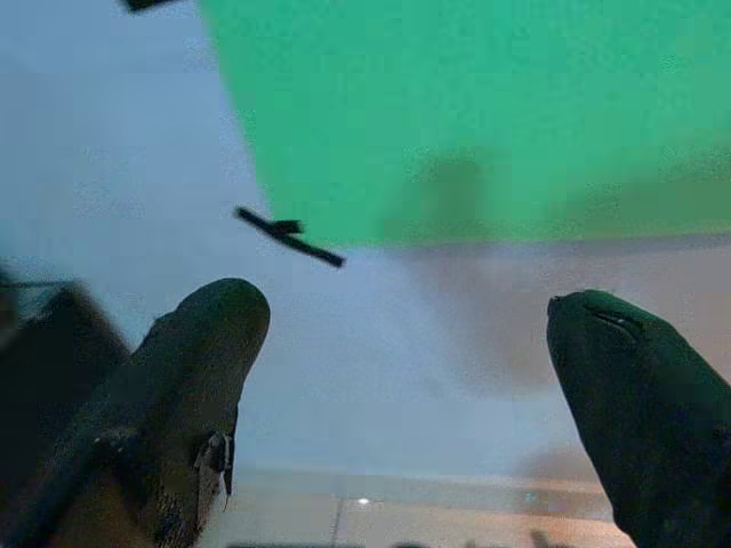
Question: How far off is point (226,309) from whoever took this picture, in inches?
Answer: 3.5 inches.

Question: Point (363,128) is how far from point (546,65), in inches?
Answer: 5.5 inches.

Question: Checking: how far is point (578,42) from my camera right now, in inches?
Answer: 12.0 inches.

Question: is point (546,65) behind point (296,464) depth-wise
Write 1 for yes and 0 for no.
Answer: 0

